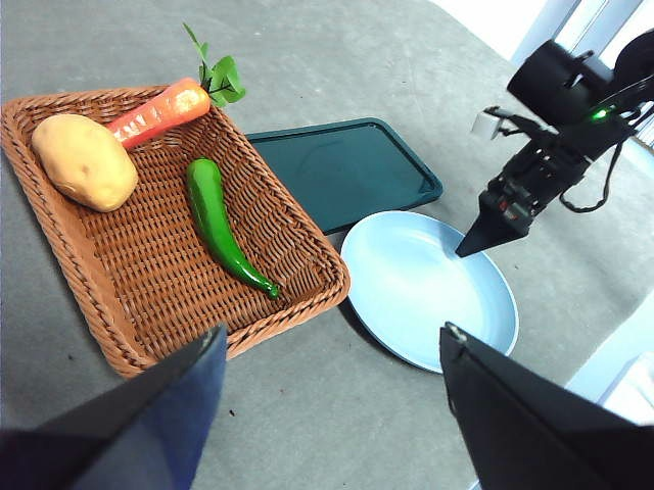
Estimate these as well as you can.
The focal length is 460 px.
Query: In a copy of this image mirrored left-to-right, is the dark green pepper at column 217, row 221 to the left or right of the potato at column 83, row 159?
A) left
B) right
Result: A
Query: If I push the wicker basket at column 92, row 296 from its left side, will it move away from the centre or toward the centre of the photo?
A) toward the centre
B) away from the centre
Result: A
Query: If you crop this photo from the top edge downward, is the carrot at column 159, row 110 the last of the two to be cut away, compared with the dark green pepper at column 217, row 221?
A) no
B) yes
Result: A
